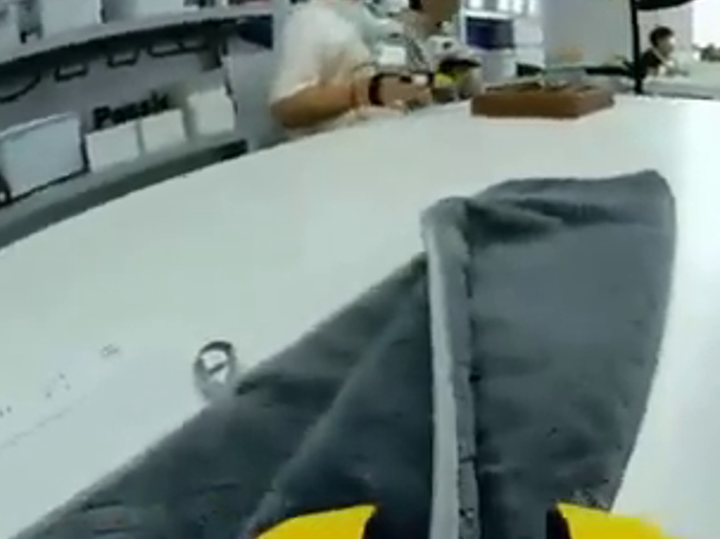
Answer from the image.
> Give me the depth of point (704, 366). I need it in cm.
~18.1 cm
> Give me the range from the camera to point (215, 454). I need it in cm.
~18.3 cm
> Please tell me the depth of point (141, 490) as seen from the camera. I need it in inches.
~6.6 in
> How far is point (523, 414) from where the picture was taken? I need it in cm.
~17.4 cm
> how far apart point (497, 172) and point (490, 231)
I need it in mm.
~247 mm
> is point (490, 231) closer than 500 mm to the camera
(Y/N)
Y
